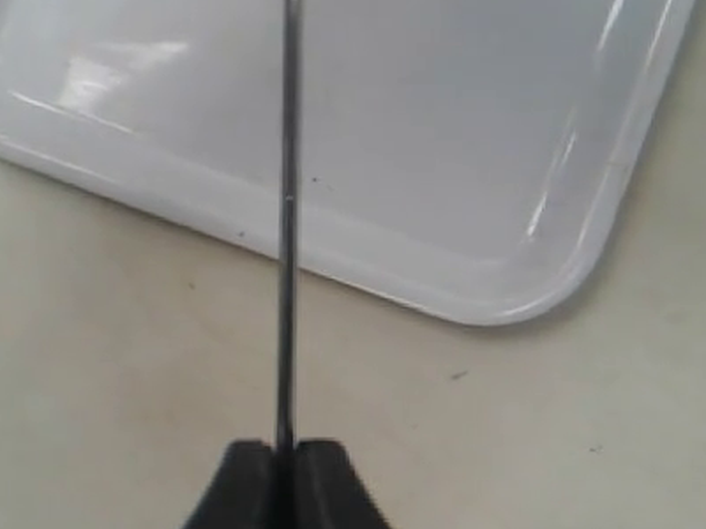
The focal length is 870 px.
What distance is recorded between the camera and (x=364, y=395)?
231 mm

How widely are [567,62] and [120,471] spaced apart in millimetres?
161

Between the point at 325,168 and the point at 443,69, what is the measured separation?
0.135 feet

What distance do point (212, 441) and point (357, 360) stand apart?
45 mm

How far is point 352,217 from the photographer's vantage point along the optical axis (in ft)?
0.765

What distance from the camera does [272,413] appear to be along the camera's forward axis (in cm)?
23.1

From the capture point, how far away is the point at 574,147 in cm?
23.3

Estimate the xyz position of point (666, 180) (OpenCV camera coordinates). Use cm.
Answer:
(8.1, -2.2, 23.4)

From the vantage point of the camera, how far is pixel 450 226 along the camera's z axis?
0.232 m

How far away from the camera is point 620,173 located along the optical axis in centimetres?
23.0

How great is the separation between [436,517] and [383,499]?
0.014 metres

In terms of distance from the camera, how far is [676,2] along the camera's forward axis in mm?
235

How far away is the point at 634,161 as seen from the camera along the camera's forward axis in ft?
0.757

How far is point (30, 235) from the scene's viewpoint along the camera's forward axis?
23.6 centimetres

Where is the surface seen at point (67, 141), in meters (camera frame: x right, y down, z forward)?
(-0.078, -0.034, 0.234)

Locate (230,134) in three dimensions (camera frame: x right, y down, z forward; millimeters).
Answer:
(-34, -35, 236)

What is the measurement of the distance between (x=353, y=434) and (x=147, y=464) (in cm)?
5.6

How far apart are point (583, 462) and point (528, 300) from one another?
44 millimetres
